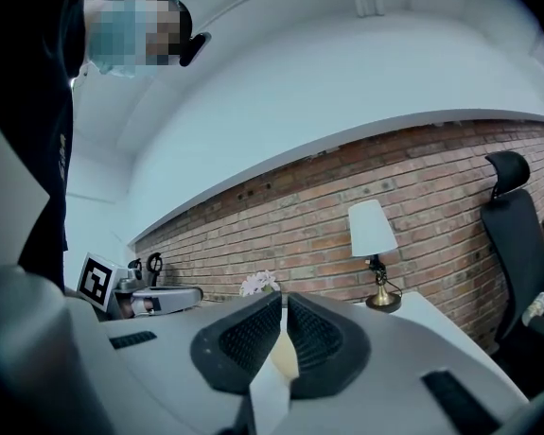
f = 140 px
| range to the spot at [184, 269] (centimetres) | 104.8 |
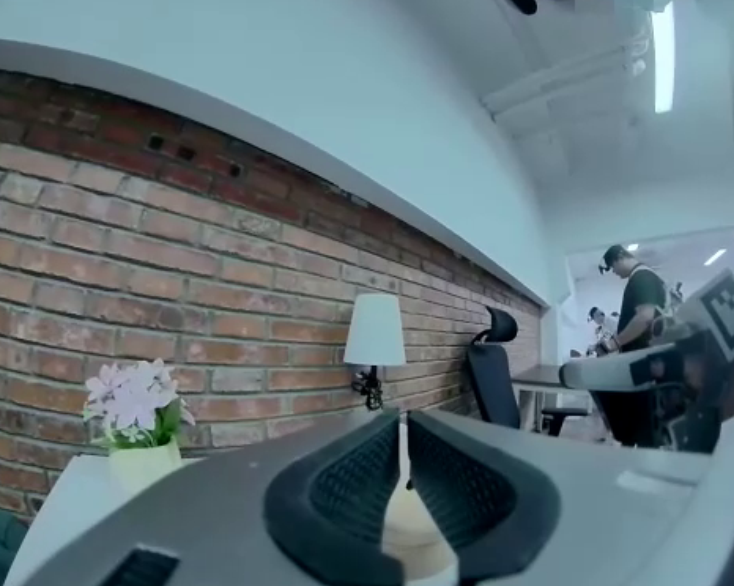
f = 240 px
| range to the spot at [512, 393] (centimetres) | 110.8 |
